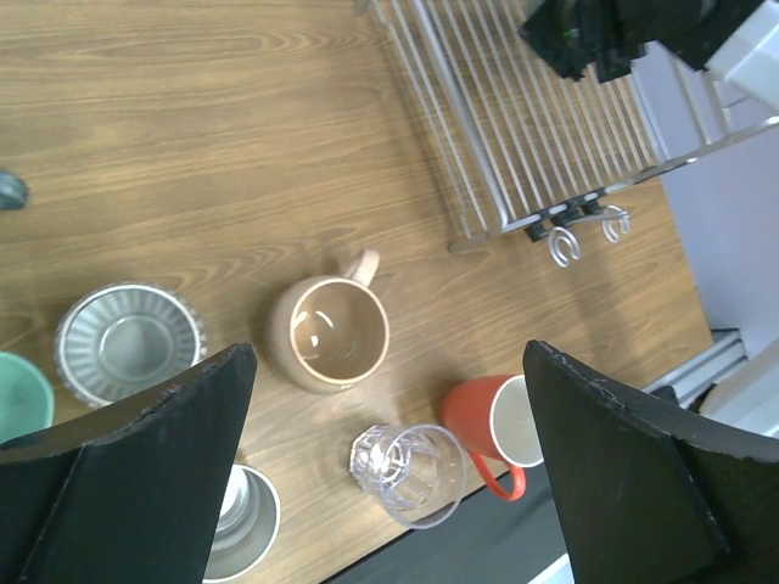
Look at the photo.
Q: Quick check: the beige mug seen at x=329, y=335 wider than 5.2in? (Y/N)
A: N
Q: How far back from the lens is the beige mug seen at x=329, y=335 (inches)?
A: around 17.9in
